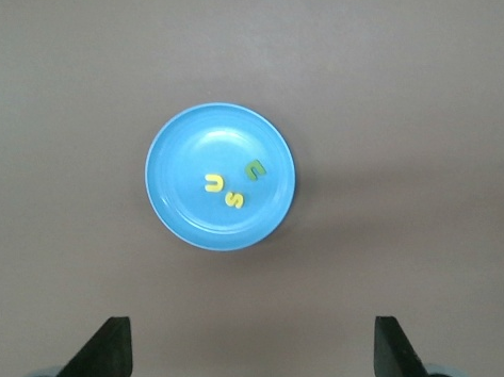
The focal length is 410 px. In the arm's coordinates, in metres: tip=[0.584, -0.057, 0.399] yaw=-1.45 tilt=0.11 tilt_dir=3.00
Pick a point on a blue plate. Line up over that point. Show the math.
Blue plate: pixel (187, 145)
Where the gripper would land: (280, 160)
Gap right in the picture ≈ -0.126 m
Gap up in the picture ≈ 0.020 m
Picture right, in the arm's axes = (cos(yaw), sin(yaw)) = (cos(-1.45), sin(-1.45)) = (0.121, -0.993)
Picture up, in the arm's axes = (-sin(yaw), cos(yaw)) = (0.993, 0.121)
Move = gap right × picture right + gap up × picture up = -0.126 × (0.121, -0.993) + 0.020 × (0.993, 0.121) = (0.005, 0.128) m
Goal = tip + move = (0.584, -0.057) + (0.005, 0.128) = (0.589, 0.071) m
Length of the move = √(0.005² + 0.128²) = 0.128 m
Lined up before the move (within 0.02 m)? 0.128 ≥ 0.02, so no
